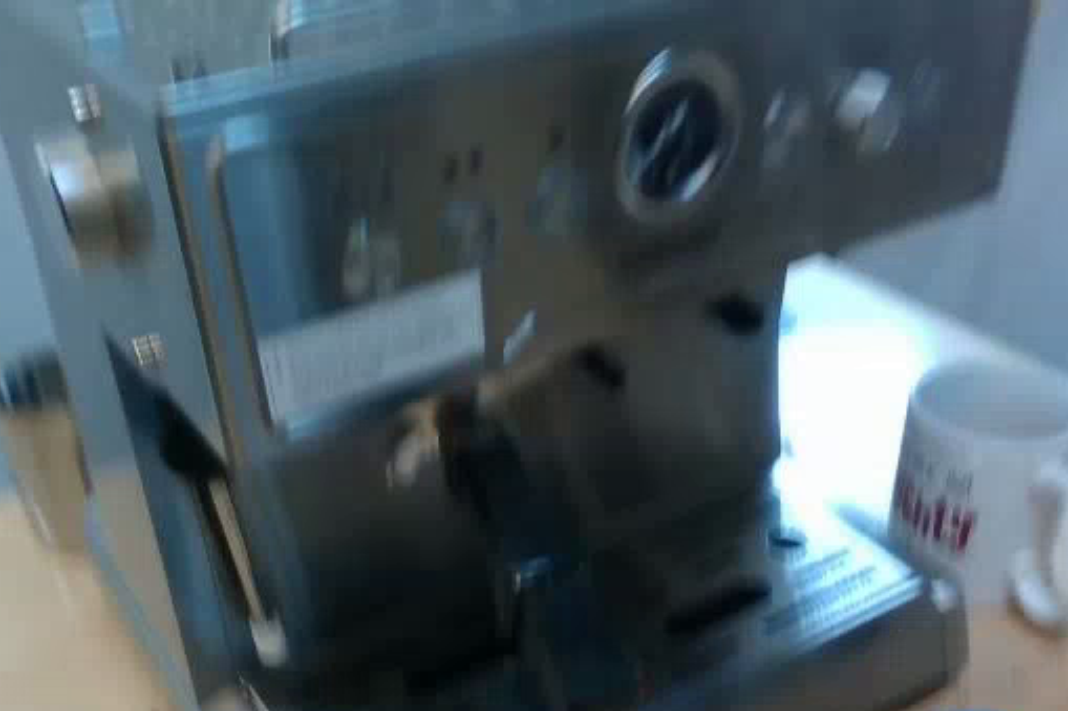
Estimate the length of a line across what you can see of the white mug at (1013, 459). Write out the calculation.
Real size ~ 11.7 cm
Endpoints: (990, 603), (1029, 370)
Size in pixels = sqrt((1029 - 990)**2 + (603 - 370)**2) = 236 px
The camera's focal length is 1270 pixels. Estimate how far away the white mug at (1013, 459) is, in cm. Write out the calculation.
Depth = focal length * real size / size in pixels = 1270 * 11.7 / 236 = 63.0 cm
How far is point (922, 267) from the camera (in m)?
1.581
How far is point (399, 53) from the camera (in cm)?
32.0
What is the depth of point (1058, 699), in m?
0.581
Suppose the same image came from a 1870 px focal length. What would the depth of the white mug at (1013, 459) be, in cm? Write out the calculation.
Depth = focal length * real size / size in pixels = 1870 * 11.7 / 236 = 92.7 cm
